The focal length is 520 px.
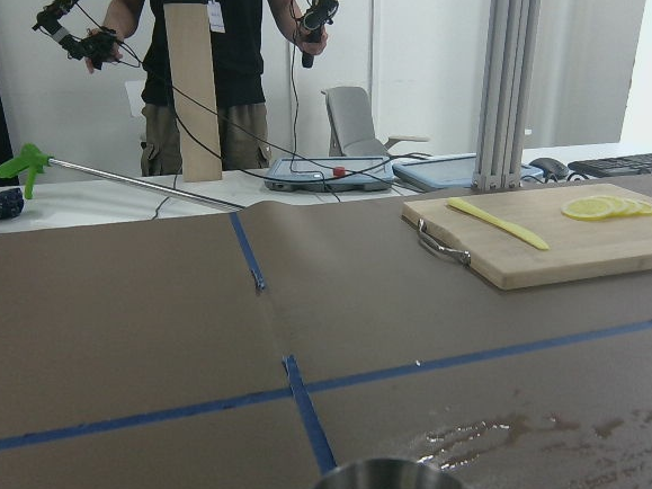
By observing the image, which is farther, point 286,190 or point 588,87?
point 588,87

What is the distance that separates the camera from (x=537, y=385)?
1.167 ft

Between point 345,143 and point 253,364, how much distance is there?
1938mm

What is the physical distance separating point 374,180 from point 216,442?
0.913 meters

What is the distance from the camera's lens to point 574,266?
1.629 ft

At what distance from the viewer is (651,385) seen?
35.4 centimetres

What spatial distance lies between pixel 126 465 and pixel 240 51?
1.491 m

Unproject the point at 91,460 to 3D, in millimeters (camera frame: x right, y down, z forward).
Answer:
(-134, 123, 298)

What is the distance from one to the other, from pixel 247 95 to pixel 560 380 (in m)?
1.468

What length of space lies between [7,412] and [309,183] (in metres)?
0.885

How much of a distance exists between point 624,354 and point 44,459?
0.396 meters

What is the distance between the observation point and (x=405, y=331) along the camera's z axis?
422mm

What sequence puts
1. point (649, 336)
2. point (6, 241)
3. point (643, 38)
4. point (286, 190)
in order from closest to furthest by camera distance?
point (649, 336) < point (6, 241) < point (286, 190) < point (643, 38)

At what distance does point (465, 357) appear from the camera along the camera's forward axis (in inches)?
15.27

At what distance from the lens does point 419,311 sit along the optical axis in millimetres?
453

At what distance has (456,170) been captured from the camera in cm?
123.1

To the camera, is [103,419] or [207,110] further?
[207,110]

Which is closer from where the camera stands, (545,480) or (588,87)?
(545,480)

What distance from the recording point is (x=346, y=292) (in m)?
0.486

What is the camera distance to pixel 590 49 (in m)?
2.460

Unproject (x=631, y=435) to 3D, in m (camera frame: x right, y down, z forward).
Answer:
(0.182, 0.114, 0.311)

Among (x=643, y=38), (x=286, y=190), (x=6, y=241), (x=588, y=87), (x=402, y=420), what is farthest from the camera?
(x=588, y=87)

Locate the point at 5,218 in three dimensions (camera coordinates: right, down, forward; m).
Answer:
(-0.625, -0.052, 1.016)
